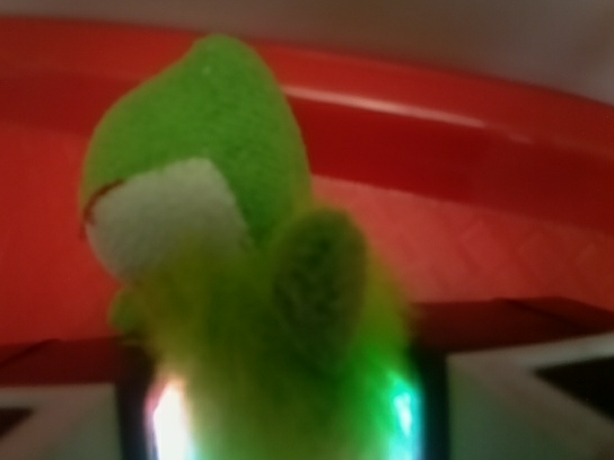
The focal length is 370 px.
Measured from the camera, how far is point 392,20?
82 millimetres

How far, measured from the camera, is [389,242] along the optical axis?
0.073 meters

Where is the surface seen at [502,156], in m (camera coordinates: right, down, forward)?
(0.037, -0.014, 0.072)

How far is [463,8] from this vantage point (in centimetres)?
8.4

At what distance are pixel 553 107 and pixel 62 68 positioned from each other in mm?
97

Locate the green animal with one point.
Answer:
[218,178]

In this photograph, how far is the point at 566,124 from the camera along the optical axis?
0.070m

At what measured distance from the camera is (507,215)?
0.245 feet

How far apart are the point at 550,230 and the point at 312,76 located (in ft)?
0.182

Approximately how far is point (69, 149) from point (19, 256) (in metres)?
0.025

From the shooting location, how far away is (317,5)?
0.083 meters

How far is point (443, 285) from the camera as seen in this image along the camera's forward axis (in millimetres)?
71

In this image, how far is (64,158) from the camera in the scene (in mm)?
74

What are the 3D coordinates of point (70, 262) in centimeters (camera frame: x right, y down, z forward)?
(-4.7, 0.7, 7.0)

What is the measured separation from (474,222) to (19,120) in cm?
10.0
